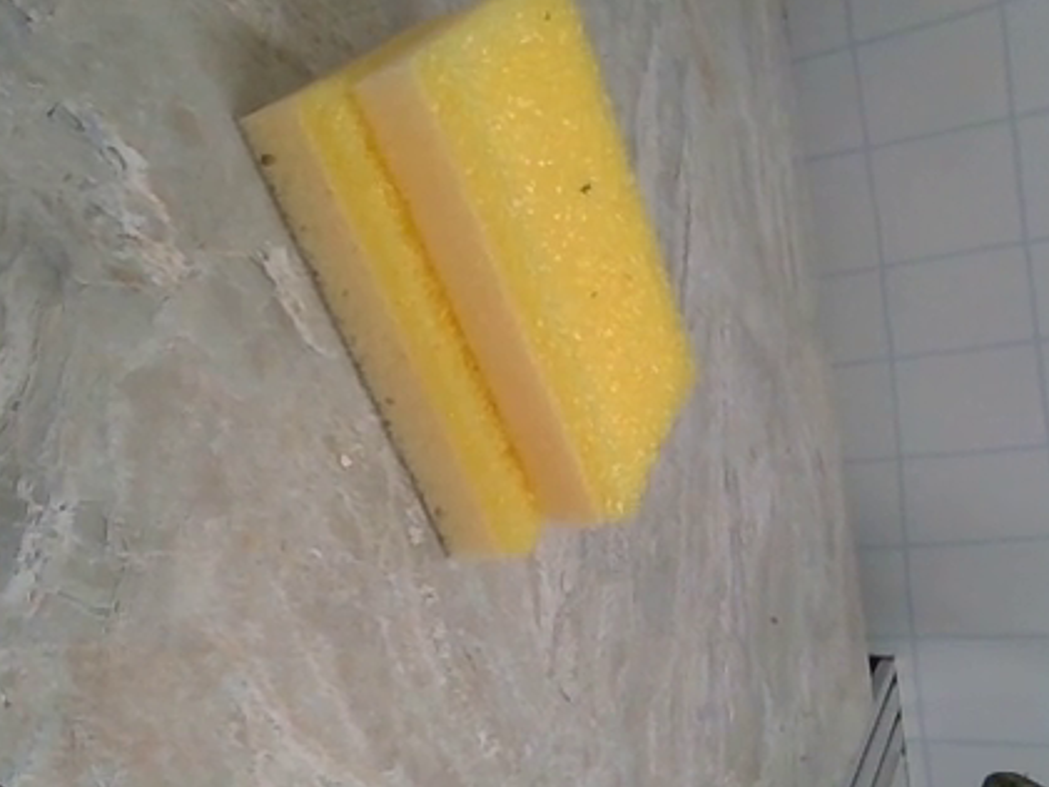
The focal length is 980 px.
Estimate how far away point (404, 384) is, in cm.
21.6
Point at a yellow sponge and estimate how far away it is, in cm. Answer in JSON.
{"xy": [489, 113], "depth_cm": 19.4}
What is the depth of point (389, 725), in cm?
22.3
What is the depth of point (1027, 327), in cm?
63.0
